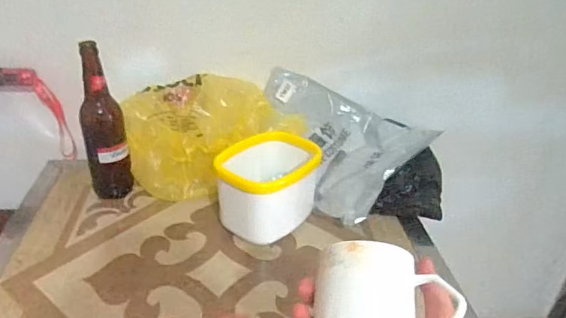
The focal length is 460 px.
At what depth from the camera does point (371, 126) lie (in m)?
0.875

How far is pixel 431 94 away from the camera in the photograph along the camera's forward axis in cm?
111.3

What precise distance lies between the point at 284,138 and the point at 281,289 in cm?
24.4

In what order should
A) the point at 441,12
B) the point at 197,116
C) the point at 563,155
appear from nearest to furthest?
the point at 197,116
the point at 441,12
the point at 563,155

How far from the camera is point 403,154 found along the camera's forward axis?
0.795 metres

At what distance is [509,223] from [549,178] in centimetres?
17.3

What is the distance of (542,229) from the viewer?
1190 millimetres

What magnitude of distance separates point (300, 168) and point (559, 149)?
0.791 m

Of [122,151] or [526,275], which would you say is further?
[526,275]

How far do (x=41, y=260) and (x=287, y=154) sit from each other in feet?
1.221

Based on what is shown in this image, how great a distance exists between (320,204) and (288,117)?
169mm

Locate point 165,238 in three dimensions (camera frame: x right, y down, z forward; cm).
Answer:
(-17.6, 12.0, 68.9)

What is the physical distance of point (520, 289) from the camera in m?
1.265

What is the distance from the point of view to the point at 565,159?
1.122 meters

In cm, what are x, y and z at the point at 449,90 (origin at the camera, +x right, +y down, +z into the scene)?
(39.9, -16.5, 110.4)

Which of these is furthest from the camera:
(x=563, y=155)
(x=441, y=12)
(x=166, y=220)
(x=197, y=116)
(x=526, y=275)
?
(x=526, y=275)

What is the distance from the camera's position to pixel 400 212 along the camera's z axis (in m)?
0.769

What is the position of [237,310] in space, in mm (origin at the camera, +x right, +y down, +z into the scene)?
(-57, 191, 581)

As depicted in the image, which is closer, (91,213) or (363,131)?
(91,213)

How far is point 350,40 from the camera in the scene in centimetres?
101.8

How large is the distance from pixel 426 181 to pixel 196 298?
0.426 meters

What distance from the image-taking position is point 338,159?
0.892m

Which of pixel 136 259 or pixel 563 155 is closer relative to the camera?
pixel 136 259
